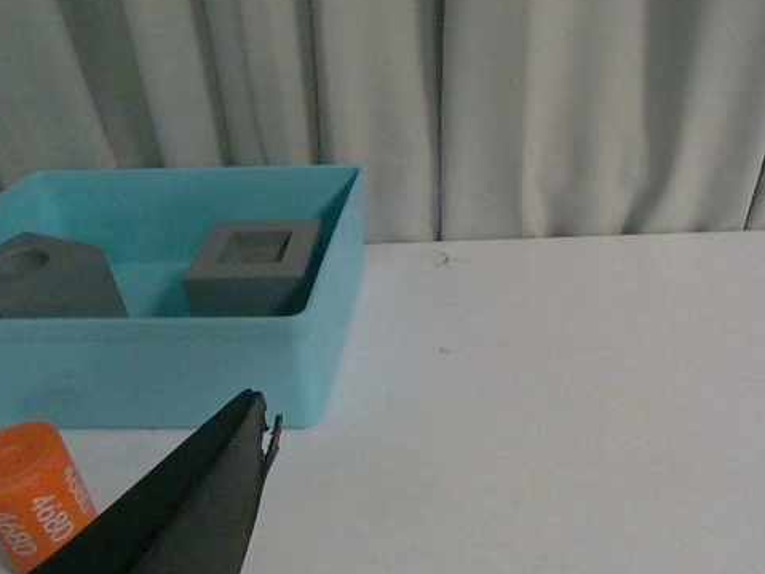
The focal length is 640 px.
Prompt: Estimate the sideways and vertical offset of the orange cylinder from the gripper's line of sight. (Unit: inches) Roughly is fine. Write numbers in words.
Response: Left nine inches, down seven inches.

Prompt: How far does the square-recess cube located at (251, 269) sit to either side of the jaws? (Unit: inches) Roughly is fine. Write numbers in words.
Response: Left six inches.

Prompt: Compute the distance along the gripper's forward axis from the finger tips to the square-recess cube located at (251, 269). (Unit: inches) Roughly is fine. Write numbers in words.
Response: Thirteen inches.

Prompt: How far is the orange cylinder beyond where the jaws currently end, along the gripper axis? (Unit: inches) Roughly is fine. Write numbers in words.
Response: Six inches.

